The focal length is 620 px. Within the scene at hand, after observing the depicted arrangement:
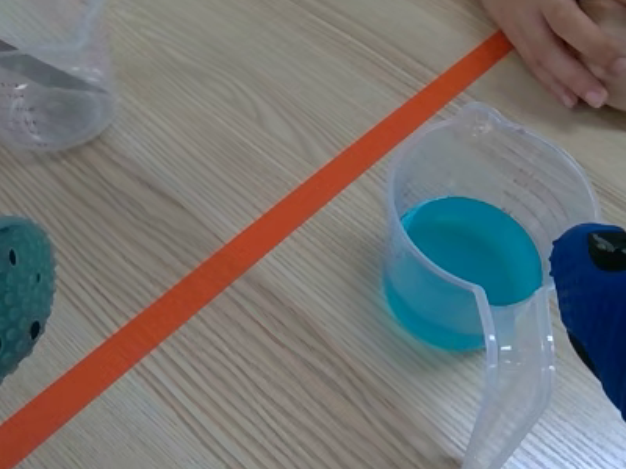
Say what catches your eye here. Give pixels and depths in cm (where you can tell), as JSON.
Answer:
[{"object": "clear cup", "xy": [22, 36]}, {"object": "blue cup", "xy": [476, 250], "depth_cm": 32.4}]

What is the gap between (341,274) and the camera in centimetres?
33.3

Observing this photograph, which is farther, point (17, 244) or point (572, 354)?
point (572, 354)

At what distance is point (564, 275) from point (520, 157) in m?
0.193

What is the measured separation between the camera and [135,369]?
30.2 centimetres

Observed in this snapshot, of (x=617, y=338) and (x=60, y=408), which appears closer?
(x=617, y=338)

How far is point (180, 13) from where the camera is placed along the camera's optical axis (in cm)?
44.6

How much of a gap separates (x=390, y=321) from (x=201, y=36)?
0.809 feet

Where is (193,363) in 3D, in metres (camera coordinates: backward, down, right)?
(-0.304, 0.063, -0.058)

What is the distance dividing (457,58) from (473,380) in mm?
239

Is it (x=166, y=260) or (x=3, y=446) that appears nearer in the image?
(x=3, y=446)

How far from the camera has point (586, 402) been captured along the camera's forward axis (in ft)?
0.971

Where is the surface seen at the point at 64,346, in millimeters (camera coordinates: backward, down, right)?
(-307, 54, -120)

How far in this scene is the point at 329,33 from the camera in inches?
17.36

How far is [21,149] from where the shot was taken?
14.37 inches

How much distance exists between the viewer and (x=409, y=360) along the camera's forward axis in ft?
1.009

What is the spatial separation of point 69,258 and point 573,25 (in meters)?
0.328

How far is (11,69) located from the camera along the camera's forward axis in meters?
0.303
